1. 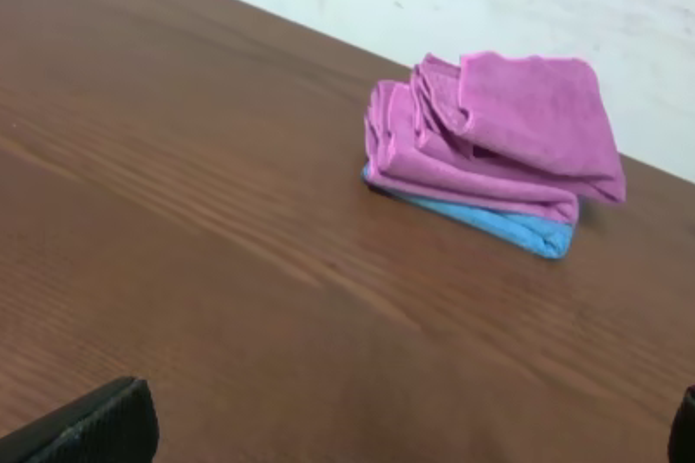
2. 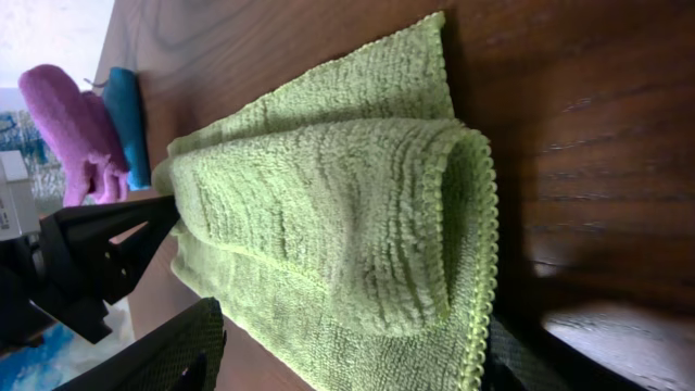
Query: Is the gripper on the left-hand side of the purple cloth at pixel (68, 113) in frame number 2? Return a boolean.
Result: False
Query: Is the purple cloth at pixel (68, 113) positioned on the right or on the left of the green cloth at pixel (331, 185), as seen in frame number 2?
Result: Left.
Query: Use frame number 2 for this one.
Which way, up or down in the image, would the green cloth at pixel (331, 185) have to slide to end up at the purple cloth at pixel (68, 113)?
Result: Up.
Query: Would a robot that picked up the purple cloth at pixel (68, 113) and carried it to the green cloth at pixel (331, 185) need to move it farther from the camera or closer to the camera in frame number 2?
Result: Closer.
